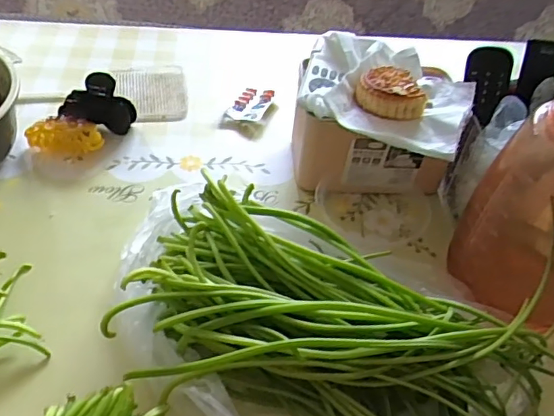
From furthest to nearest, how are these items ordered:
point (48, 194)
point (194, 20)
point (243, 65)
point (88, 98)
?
point (194, 20) > point (243, 65) > point (88, 98) > point (48, 194)

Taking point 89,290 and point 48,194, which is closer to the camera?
point 89,290

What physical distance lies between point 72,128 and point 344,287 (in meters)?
0.355

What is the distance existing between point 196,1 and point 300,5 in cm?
24.1

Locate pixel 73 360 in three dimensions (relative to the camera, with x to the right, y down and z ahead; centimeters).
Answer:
(-16.3, 12.2, 42.3)

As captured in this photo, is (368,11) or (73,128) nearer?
(73,128)

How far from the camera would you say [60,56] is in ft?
2.426

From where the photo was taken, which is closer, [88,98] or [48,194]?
[48,194]

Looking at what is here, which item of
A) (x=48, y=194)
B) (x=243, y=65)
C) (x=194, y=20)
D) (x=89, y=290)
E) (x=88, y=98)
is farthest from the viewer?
(x=194, y=20)

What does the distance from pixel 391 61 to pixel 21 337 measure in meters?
0.444

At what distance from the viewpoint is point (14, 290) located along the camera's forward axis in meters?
0.459

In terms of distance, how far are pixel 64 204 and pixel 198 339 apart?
0.245 meters

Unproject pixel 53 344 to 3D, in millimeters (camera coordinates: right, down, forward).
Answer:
(-182, 111, 430)

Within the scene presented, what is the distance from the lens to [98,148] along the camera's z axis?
1.909ft

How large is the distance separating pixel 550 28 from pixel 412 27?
0.349m

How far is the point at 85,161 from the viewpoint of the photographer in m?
0.584

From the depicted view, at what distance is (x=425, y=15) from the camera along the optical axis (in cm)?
129.8

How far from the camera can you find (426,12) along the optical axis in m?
1.297

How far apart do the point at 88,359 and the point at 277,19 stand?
3.317 ft

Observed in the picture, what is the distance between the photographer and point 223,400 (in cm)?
35.6

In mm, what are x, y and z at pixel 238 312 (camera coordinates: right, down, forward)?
(-28, 76, 387)

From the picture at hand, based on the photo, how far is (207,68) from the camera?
30.26 inches

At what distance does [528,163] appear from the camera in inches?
16.24
